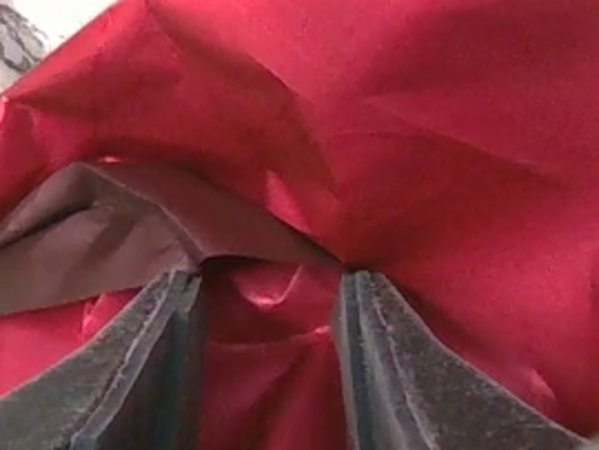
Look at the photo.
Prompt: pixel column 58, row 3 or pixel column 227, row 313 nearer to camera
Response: Pixel column 227, row 313.

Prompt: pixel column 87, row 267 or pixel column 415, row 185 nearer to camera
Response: Pixel column 415, row 185.

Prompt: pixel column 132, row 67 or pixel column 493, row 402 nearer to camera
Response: Pixel column 493, row 402.

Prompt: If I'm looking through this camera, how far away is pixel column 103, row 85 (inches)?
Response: About 5.6 inches.

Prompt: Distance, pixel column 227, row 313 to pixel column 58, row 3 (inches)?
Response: About 3.5 inches.

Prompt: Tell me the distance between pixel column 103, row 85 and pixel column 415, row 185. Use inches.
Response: About 2.1 inches.

